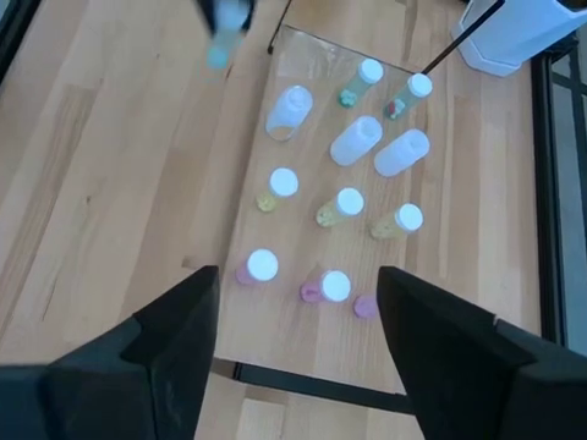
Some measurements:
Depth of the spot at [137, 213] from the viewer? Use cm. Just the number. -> 41.3
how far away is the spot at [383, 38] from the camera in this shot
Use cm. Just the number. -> 60.6
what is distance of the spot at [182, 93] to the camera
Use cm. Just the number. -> 46.9
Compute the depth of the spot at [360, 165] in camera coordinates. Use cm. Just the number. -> 47.5
